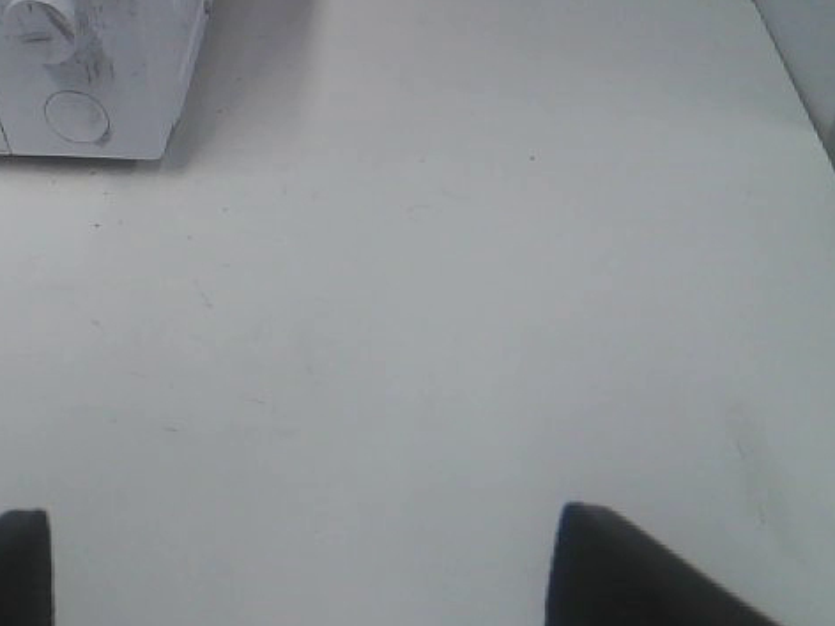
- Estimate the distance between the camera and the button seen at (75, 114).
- 505 millimeters.
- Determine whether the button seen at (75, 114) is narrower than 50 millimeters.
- Yes.
